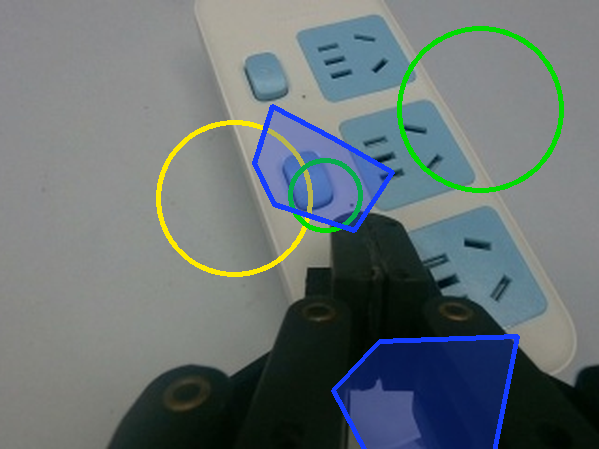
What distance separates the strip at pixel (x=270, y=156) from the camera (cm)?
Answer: Around 13 cm.
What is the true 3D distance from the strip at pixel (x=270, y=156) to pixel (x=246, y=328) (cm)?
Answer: 6 cm or so.
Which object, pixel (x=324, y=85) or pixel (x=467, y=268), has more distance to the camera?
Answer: Farther: pixel (x=324, y=85)
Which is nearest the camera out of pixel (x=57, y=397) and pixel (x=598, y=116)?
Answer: Pixel (x=57, y=397) is nearer the lens.
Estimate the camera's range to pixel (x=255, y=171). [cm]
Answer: Looks like 12 cm.
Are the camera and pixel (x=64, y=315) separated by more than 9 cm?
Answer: Yes.
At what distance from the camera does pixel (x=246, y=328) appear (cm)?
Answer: 13 cm.
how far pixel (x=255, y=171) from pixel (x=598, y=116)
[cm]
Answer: Estimated: 15 cm.
